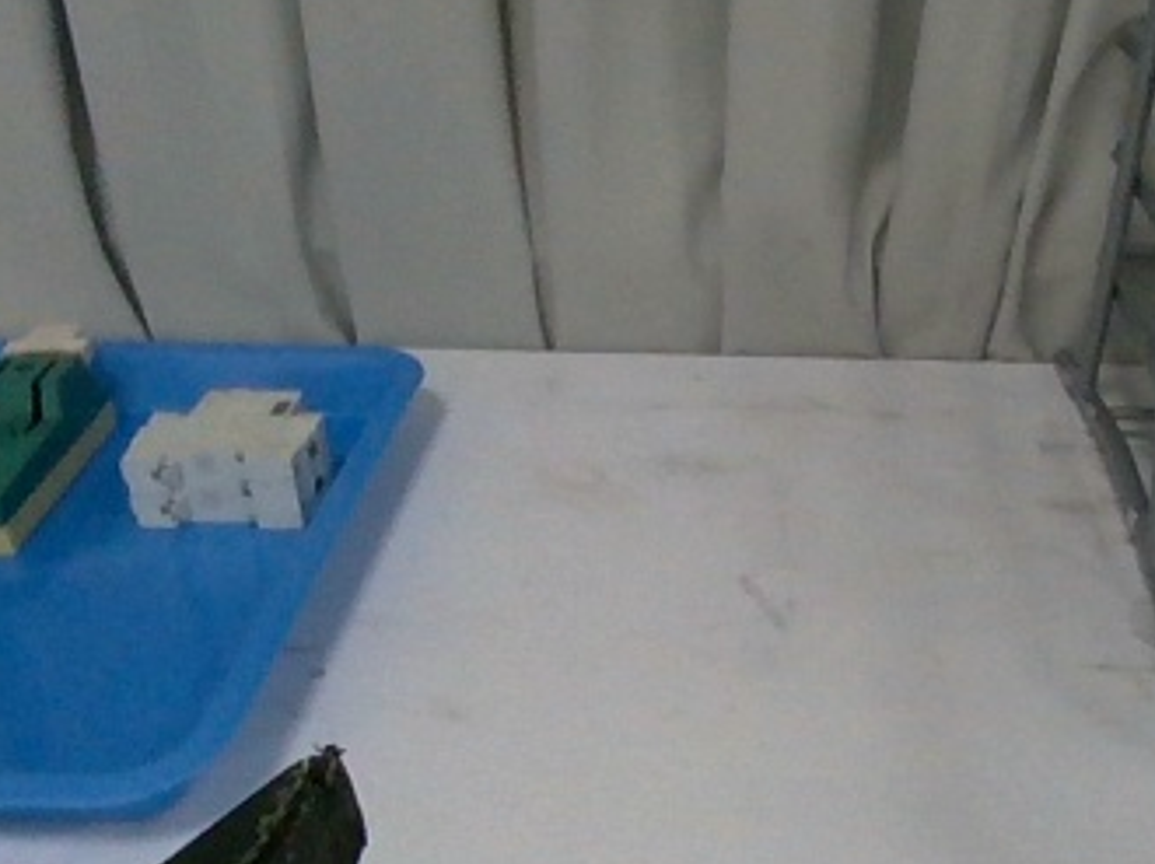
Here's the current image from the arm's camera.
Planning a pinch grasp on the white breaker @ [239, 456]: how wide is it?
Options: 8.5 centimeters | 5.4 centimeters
8.5 centimeters
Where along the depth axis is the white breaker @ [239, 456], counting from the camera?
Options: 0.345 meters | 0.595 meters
0.595 meters
